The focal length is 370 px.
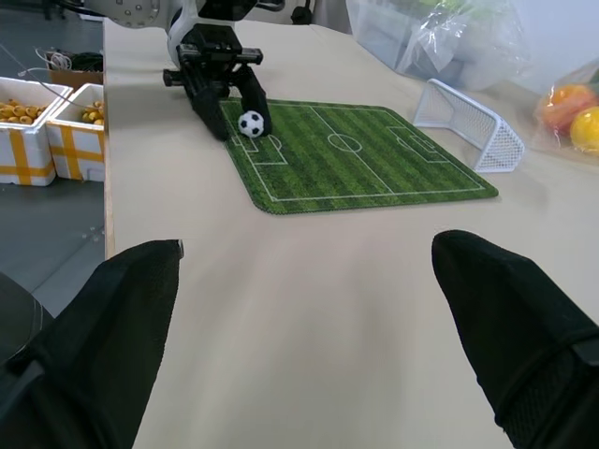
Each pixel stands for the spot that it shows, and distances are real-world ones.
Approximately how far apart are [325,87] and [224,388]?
1.385ft

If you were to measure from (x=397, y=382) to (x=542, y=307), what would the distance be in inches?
4.31

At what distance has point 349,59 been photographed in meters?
0.64

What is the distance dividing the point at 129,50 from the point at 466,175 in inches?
16.41

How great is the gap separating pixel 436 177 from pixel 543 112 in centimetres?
30.8

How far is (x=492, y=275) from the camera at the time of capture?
0.249 ft

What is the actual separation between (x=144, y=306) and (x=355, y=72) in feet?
1.90

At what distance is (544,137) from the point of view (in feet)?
1.61

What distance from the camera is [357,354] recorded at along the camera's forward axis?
168 mm

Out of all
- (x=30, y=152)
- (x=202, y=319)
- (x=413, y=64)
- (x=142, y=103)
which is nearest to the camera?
(x=202, y=319)

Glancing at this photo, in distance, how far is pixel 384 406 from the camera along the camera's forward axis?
0.15 m

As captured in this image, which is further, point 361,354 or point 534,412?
point 361,354

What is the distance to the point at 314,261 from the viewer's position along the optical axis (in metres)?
0.21

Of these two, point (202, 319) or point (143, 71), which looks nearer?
point (202, 319)

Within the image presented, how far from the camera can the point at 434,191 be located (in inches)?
12.24

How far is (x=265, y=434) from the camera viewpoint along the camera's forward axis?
0.13 m

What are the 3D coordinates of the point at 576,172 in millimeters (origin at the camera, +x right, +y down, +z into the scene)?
(316, -58, 411)

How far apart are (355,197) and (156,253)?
0.675ft

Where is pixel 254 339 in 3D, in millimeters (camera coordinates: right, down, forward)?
(-18, 52, 165)

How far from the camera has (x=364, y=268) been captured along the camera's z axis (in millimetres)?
217

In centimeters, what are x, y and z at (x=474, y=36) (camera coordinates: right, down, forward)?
(28.1, -29.6, 57.5)

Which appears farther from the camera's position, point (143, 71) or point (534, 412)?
point (143, 71)

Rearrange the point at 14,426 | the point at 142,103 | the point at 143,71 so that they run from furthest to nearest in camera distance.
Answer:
1. the point at 143,71
2. the point at 142,103
3. the point at 14,426
